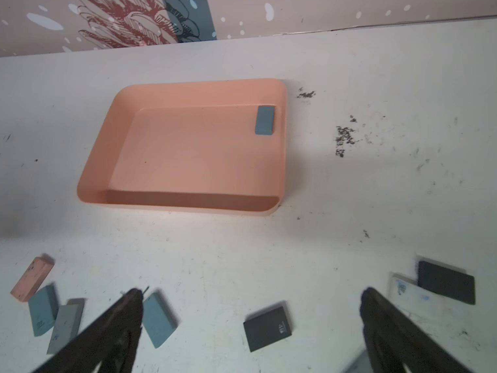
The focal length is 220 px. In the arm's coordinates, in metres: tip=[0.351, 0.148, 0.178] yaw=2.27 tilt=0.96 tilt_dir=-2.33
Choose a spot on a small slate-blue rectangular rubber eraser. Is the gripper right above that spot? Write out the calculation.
Small slate-blue rectangular rubber eraser: pixel (43, 301)
Going straight down, the gripper lands at: (277, 301)
Gap right in the picture ≈ -0.279 m
Gap up in the picture ≈ -0.003 m
Picture right, in the arm's axes = (cos(yaw), sin(yaw)) = (cos(2.27), sin(2.27)) = (-0.644, 0.765)
Picture up, in the arm's axes = (-sin(yaw), cos(yaw)) = (-0.765, -0.644)
Move = gap right × picture right + gap up × picture up = -0.279 × (-0.644, 0.765) + (-0.003) × (-0.765, -0.644) = (0.182, -0.212) m
New position = tip + move = (0.351, 0.148) + (0.182, -0.212) = (0.533, -0.064) m
Distance to move = √(0.182² + (-0.212)²) = 0.279 m
Lined up (within 0.02 m)? 0.279 ≥ 0.02, so no
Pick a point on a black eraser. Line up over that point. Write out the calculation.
Black eraser: pixel (267, 328)
Going straight down, the gripper lands at: (277, 301)
Gap right in the picture ≈ -0.010 m
Gap up in the picture ≈ -0.023 m
Picture right, in the arm's axes = (cos(yaw), sin(yaw)) = (cos(2.27), sin(2.27)) = (-0.644, 0.765)
Picture up, in the arm's axes = (-sin(yaw), cos(yaw)) = (-0.765, -0.644)
Move = gap right × picture right + gap up × picture up = -0.010 × (-0.644, 0.765) + (-0.023) × (-0.765, -0.644) = (0.024, 0.007) m
New position = tip + move = (0.351, 0.148) + (0.024, 0.007) = (0.375, 0.155) m
Distance to move = √(0.024² + 0.007²) = 0.025 m
Lined up before the move (within 0.02 m)? 0.025 ≥ 0.02, so no
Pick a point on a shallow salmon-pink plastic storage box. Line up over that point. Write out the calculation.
Shallow salmon-pink plastic storage box: pixel (178, 154)
Going straight down, the gripper lands at: (277, 301)
Gap right in the picture ≈ -0.138 m
Gap up in the picture ≈ 0.181 m
Picture right, in the arm's axes = (cos(yaw), sin(yaw)) = (cos(2.27), sin(2.27)) = (-0.644, 0.765)
Picture up, in the arm's axes = (-sin(yaw), cos(yaw)) = (-0.765, -0.644)
Move = gap right × picture right + gap up × picture up = -0.138 × (-0.644, 0.765) + 0.181 × (-0.765, -0.644) = (-0.050, -0.222) m
New position = tip + move = (0.351, 0.148) + (-0.050, -0.222) = (0.301, -0.074) m
Distance to move = √((-0.050)² + (-0.222)²) = 0.228 m
Lined up before the move (within 0.02 m)? 0.228 ≥ 0.02, so no
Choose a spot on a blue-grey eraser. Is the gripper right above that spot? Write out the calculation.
Blue-grey eraser: pixel (265, 110)
Going straight down, the gripper lands at: (277, 301)
Gap right in the picture ≈ -0.005 m
Gap up in the picture ≈ 0.237 m
Picture right, in the arm's axes = (cos(yaw), sin(yaw)) = (cos(2.27), sin(2.27)) = (-0.644, 0.765)
Picture up, in the arm's axes = (-sin(yaw), cos(yaw)) = (-0.765, -0.644)
Move = gap right × picture right + gap up × picture up = -0.005 × (-0.644, 0.765) + 0.237 × (-0.765, -0.644) = (-0.178, -0.156) m
New position = tip + move = (0.351, 0.148) + (-0.178, -0.156) = (0.173, -0.008) m
Distance to move = √((-0.178)² + (-0.156)²) = 0.237 m
Lined up (within 0.02 m)? 0.237 ≥ 0.02, so no
